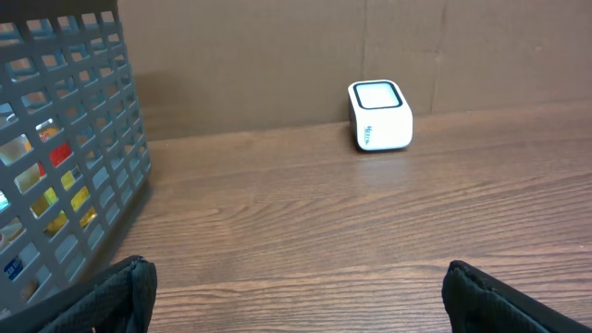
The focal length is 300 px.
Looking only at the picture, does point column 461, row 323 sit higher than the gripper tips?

No.

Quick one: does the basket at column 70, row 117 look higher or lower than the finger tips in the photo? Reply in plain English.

In the photo, the basket at column 70, row 117 appears higher than the finger tips.

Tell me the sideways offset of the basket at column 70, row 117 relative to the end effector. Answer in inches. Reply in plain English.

For the basket at column 70, row 117: 7.7 inches left.

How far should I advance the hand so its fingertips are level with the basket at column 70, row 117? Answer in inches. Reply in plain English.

7.0 inches forward.

